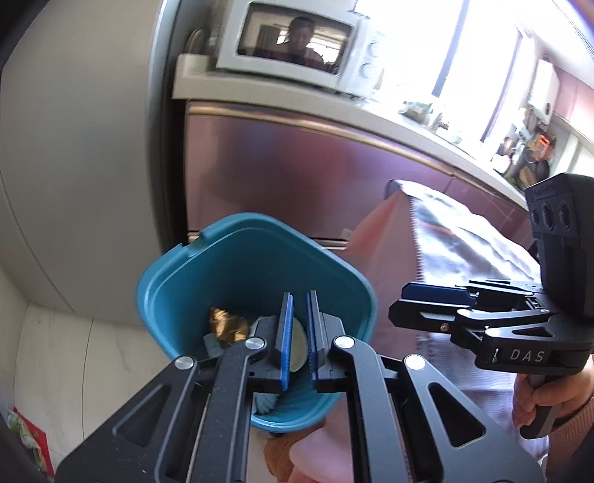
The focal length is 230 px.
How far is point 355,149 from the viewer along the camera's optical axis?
17.51 inches

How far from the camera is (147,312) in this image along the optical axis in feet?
0.503

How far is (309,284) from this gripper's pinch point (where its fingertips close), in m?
0.135

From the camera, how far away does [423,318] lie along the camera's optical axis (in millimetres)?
130

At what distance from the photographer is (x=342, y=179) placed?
49.5cm

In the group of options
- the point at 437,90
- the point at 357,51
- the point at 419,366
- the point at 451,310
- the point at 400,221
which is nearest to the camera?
the point at 419,366

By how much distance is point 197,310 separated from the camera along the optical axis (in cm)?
26.4

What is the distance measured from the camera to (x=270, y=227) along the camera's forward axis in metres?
0.250

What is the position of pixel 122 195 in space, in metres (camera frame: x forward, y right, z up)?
(0.307, -0.312, 0.078)

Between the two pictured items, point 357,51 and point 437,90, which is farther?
point 437,90

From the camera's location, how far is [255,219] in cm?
24.8

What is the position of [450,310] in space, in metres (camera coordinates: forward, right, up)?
(0.129, 0.105, -0.049)

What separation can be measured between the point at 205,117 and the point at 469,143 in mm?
1499

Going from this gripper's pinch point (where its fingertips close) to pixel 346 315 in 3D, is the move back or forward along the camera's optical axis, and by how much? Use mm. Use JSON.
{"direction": "forward", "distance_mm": 110}

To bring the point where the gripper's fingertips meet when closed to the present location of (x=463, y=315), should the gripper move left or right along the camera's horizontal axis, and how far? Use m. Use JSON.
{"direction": "right", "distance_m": 0.100}

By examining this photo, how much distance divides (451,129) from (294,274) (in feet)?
4.313

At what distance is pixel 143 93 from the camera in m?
0.216

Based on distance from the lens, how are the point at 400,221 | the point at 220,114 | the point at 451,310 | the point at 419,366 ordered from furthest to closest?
the point at 220,114 → the point at 400,221 → the point at 451,310 → the point at 419,366

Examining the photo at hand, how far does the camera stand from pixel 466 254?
22.6 cm

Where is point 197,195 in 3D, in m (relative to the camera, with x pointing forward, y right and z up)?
(0.455, -0.222, 0.097)

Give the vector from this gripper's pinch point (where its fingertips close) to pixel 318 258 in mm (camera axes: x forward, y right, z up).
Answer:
(114, 21, 15)

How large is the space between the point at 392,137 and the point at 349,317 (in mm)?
399

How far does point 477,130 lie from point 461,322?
6.165ft

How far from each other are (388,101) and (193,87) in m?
0.912

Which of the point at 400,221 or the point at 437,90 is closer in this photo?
the point at 400,221

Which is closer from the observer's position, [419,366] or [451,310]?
[419,366]
